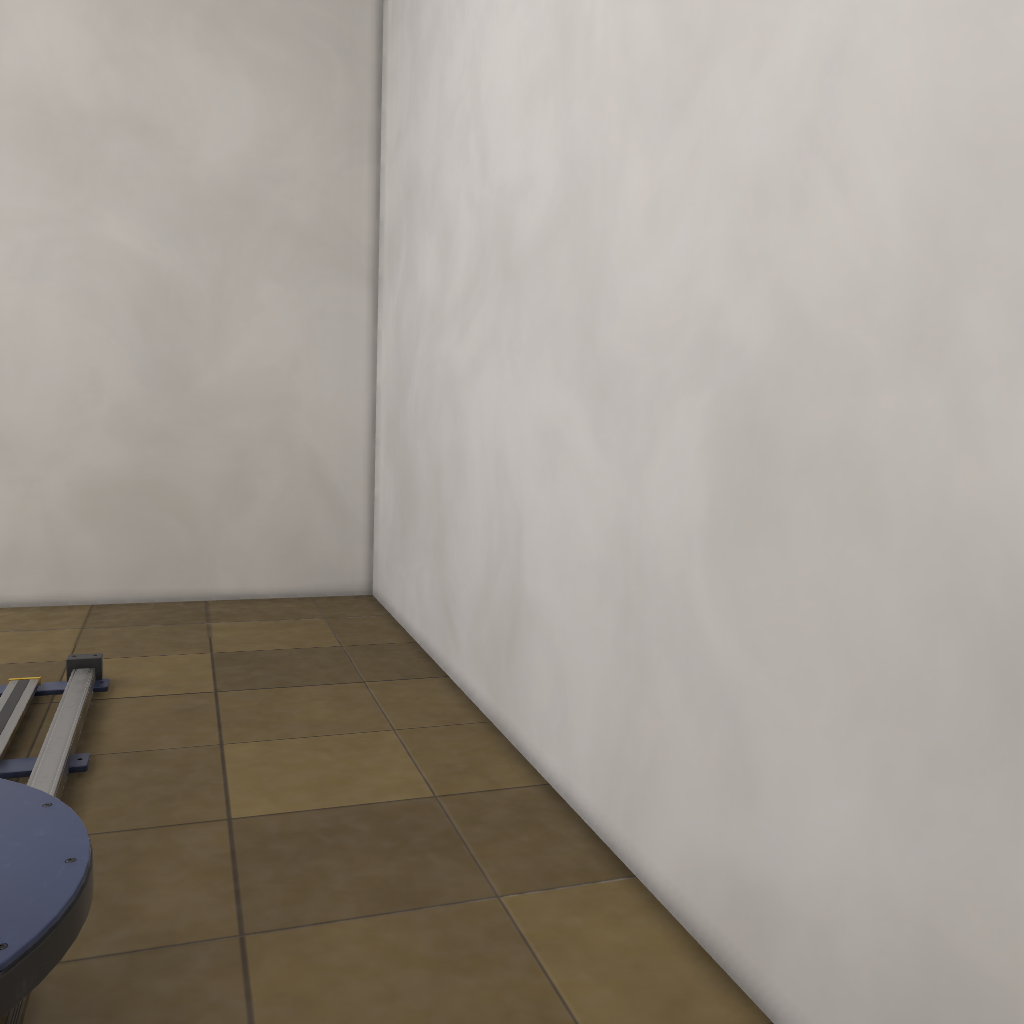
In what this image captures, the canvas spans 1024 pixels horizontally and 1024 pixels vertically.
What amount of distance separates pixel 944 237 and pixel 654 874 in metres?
0.859

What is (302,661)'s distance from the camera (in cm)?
225.6

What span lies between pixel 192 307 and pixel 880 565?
2.418 metres

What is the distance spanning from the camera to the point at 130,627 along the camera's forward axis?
2523mm

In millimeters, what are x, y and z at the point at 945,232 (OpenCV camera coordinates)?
(350, -226, 752)

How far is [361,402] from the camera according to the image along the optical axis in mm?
2968

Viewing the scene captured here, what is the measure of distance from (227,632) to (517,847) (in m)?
1.404

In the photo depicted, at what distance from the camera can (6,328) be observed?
102.95 inches

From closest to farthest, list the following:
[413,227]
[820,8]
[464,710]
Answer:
[820,8], [464,710], [413,227]

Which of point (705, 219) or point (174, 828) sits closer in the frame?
point (705, 219)

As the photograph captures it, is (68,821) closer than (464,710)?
Yes

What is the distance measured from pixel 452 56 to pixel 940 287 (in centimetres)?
168.1

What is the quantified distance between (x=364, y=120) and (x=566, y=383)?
1.780 metres

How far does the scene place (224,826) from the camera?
1.379 m

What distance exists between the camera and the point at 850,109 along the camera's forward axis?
0.858 metres

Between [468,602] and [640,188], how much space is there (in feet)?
3.385

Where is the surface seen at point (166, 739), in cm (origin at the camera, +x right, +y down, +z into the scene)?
(-63.8, 42.0, 171.7)

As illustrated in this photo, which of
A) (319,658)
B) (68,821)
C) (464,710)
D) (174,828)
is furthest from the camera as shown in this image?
(319,658)

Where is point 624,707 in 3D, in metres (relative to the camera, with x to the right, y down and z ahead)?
(0.158, 0.275, 1.306)

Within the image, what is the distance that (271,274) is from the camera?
2.831 meters

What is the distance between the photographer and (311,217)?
2850mm

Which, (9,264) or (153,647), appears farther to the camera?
(9,264)

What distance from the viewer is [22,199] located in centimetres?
259.0
